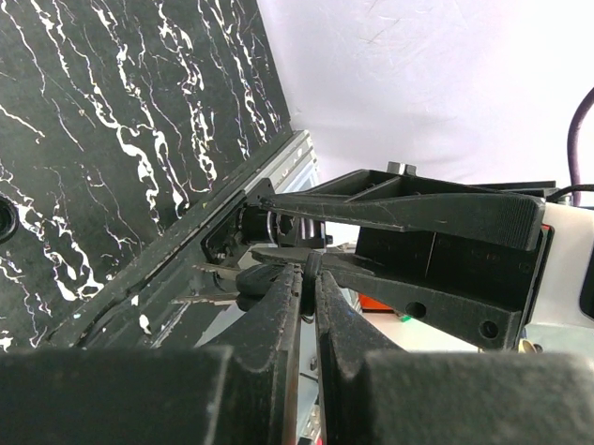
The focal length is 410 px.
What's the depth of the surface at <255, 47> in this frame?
69.5 centimetres, roughly.
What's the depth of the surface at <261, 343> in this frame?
7.9 centimetres, roughly.
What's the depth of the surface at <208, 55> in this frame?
58.9 centimetres, roughly.
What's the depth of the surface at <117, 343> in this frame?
45.1 centimetres, roughly.
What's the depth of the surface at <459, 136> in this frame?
72.3 centimetres, roughly.
